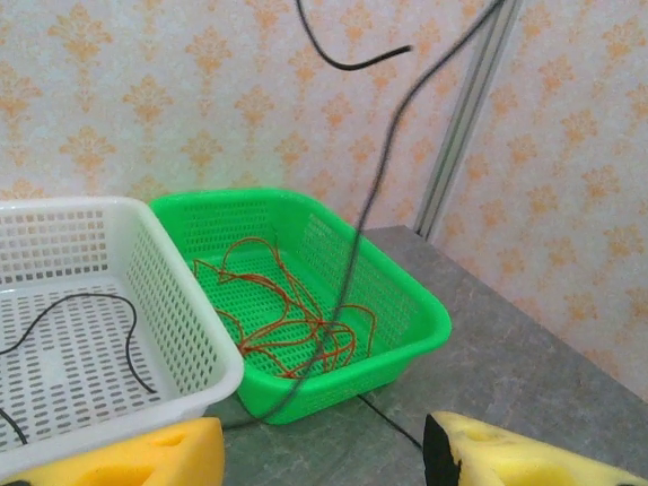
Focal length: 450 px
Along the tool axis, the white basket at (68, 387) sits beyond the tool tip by 261mm.
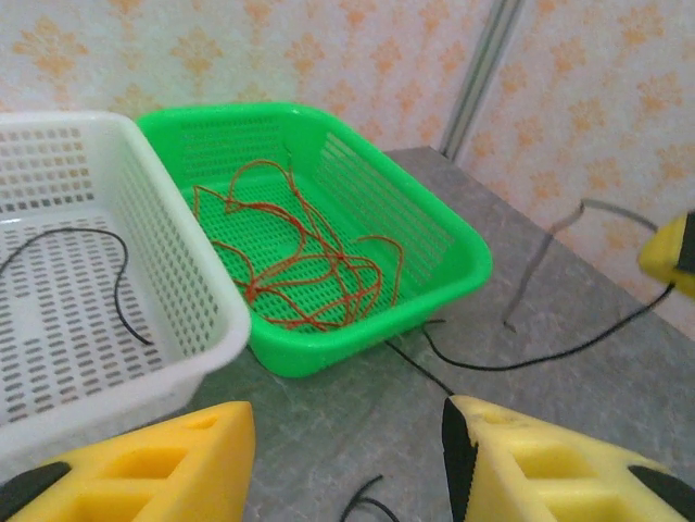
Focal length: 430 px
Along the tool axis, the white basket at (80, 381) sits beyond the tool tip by 182mm.
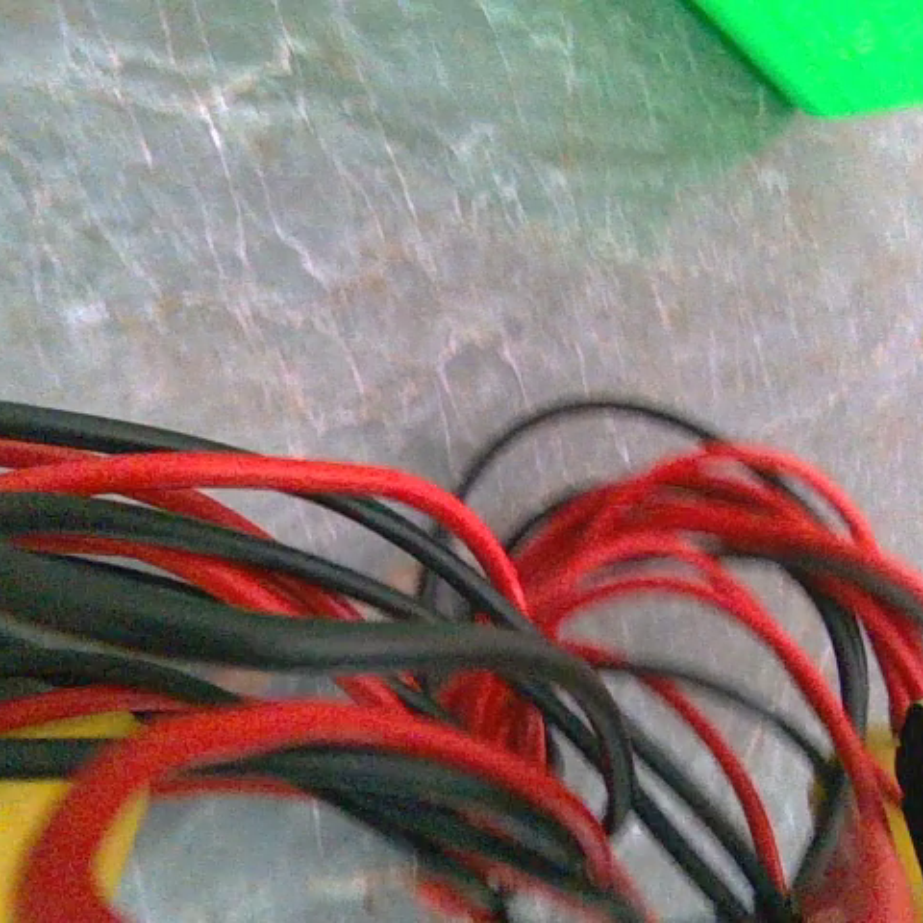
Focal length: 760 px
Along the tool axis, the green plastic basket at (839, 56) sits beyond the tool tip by 207mm.
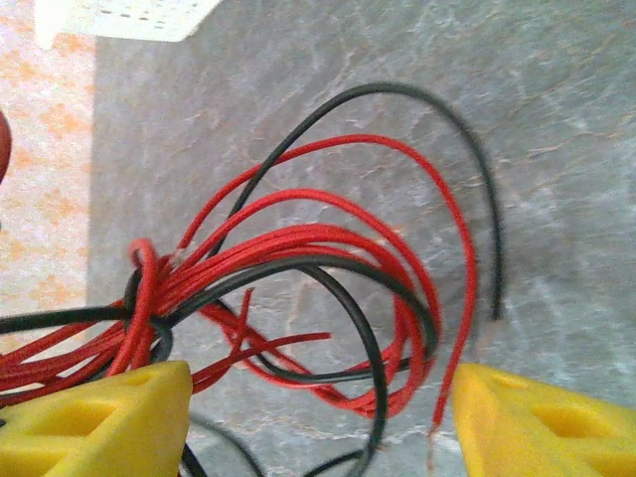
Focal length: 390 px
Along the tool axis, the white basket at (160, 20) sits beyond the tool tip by 267mm.
